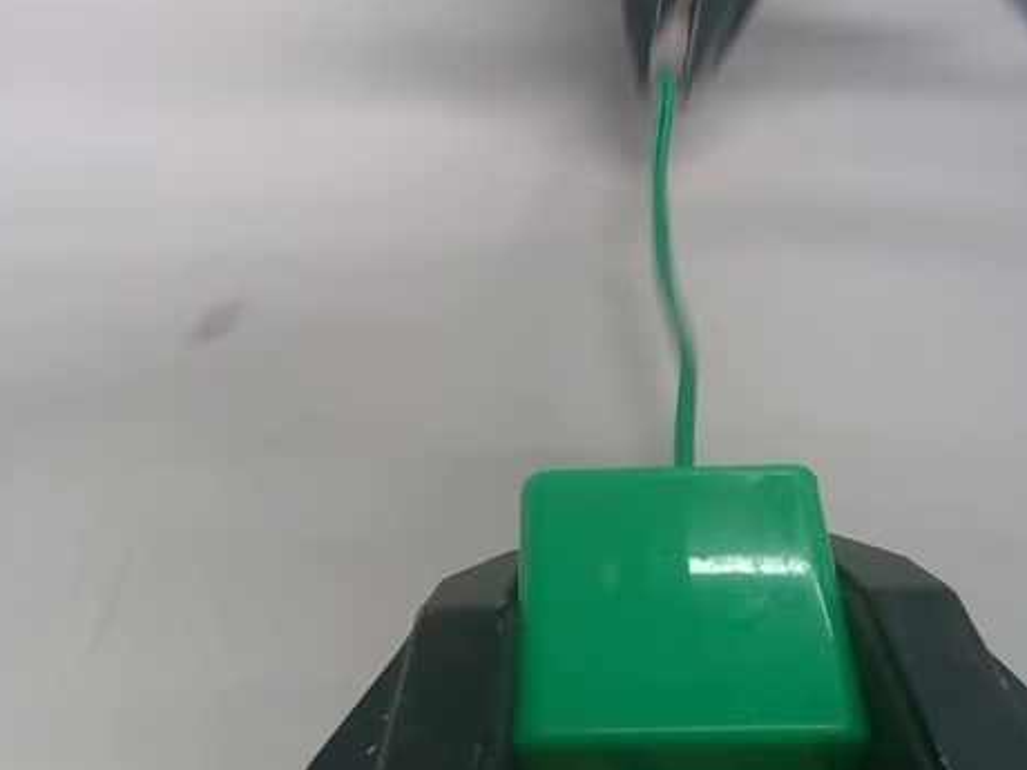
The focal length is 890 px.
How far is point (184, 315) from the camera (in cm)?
13.0
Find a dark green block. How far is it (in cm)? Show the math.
Location: (688, 637)
Opposite edges: (521, 667), (851, 667)
Span in pixels = 851 - 521 = 330 px
Physical span: about 2.7 cm
Depth = focal length * physical span / span in pixels = 890 * 2.7 / 330 = 7.3 cm
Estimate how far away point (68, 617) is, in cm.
10.1
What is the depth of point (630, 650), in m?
0.073
